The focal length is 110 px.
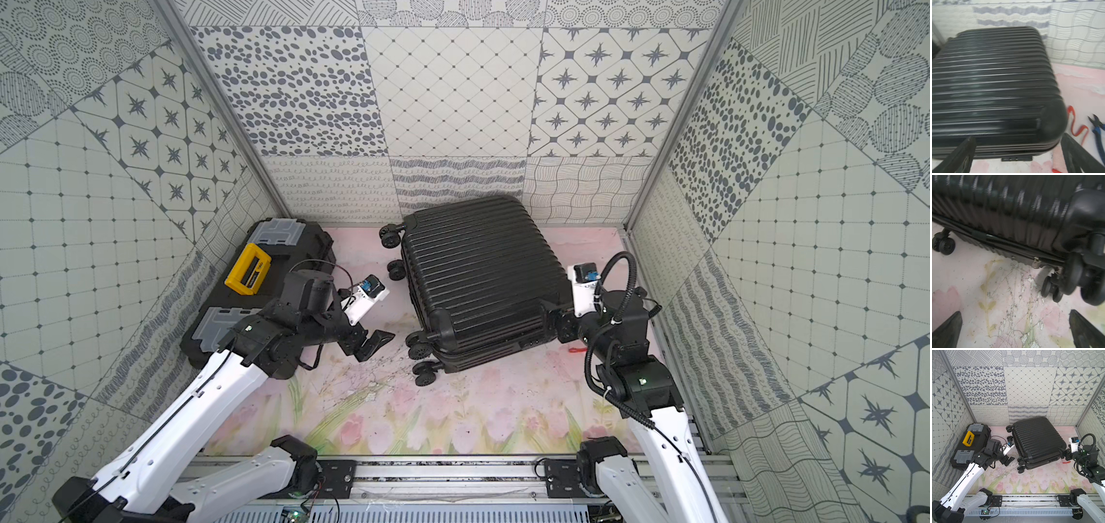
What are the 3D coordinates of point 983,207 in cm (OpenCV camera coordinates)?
(-4.4, -6.4, 13.4)

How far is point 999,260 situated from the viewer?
33.5cm

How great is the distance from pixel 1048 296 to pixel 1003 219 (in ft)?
0.788

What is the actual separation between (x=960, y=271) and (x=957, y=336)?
0.276 metres

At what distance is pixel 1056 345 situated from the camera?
0.910ft

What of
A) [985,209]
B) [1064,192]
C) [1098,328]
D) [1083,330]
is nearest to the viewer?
[1083,330]

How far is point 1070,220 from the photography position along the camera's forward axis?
113mm

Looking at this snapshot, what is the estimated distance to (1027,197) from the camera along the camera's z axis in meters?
0.115

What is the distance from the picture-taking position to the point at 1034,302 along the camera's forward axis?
302mm

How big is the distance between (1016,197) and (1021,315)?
267 mm

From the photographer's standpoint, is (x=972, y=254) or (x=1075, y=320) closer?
(x=1075, y=320)

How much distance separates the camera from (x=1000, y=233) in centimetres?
17.2

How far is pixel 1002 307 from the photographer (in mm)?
303

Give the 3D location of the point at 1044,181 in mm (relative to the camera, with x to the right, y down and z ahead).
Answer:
(28, -81, 115)

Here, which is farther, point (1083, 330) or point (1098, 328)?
point (1098, 328)

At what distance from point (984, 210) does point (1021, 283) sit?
220 mm

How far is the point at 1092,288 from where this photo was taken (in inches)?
4.53

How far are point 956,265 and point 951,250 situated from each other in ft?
0.160

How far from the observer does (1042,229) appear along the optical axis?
0.426ft

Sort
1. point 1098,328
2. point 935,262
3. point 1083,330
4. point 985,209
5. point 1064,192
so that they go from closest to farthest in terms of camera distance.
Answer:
point 1083,330
point 1064,192
point 985,209
point 1098,328
point 935,262

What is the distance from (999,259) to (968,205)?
8.13 inches

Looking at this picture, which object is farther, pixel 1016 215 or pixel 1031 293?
pixel 1031 293

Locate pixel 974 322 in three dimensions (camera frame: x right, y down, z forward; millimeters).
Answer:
(-116, 151, 297)
